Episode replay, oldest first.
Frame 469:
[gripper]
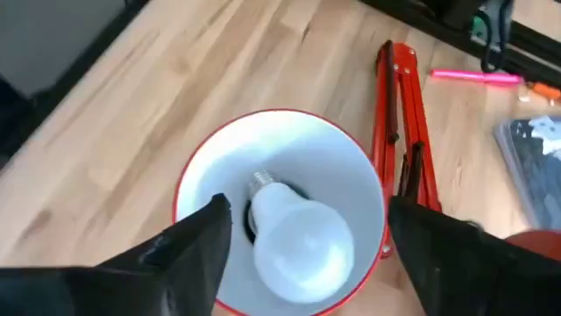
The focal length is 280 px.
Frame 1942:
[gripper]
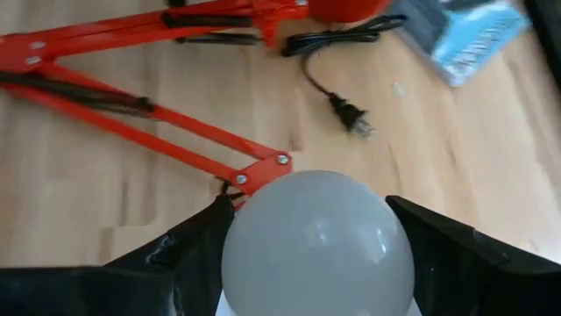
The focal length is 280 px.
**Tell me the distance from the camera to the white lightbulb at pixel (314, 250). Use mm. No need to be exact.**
75 mm

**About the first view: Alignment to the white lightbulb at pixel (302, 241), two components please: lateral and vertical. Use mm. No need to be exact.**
left: 2 mm, down: 33 mm

